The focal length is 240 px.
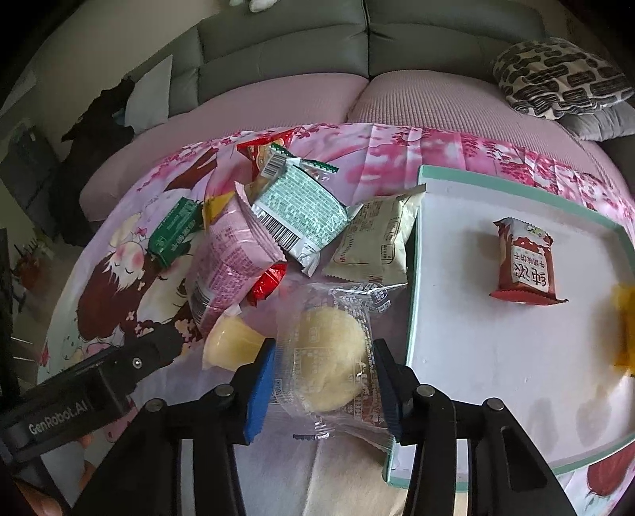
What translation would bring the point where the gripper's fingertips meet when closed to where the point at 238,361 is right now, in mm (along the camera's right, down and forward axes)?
(-49, 10, 1)

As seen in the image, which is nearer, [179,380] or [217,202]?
[179,380]

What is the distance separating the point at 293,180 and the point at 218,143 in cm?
29.7

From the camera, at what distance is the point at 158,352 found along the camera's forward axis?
9.5cm

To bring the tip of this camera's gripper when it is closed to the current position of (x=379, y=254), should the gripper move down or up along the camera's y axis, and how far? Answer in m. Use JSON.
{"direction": "up", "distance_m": 0.052}

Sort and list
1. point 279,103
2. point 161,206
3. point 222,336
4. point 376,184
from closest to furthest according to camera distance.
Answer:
1. point 222,336
2. point 376,184
3. point 161,206
4. point 279,103

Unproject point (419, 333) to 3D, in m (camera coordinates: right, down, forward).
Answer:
(0.059, 0.032, 0.137)

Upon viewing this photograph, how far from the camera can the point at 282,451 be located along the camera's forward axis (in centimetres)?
11.5

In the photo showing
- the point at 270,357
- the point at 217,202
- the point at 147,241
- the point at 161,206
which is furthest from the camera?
the point at 161,206

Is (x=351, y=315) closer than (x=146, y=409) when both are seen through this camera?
No

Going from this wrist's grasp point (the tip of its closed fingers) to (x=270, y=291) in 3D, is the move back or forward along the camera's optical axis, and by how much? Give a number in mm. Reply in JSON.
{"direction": "forward", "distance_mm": 33}

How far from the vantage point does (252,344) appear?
134 mm

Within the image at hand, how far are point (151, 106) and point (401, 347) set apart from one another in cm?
135.1

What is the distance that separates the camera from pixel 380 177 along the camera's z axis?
219 millimetres

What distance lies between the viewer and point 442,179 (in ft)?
0.598

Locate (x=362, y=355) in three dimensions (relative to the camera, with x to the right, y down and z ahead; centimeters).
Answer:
(1.7, 3.2, 10.0)

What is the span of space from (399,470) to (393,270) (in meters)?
0.114

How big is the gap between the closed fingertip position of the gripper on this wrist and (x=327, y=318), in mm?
30

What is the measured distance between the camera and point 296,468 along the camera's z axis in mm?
108

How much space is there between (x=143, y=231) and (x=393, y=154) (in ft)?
1.031

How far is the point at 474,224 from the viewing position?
171 mm

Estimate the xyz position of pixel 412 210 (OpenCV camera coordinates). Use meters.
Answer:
(0.059, -0.045, 0.148)

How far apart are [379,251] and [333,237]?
3.8 centimetres

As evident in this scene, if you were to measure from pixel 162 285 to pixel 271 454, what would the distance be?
7.12 inches

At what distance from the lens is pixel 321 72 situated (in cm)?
62.5

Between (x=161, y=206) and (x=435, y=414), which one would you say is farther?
(x=161, y=206)

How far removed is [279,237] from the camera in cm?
15.5
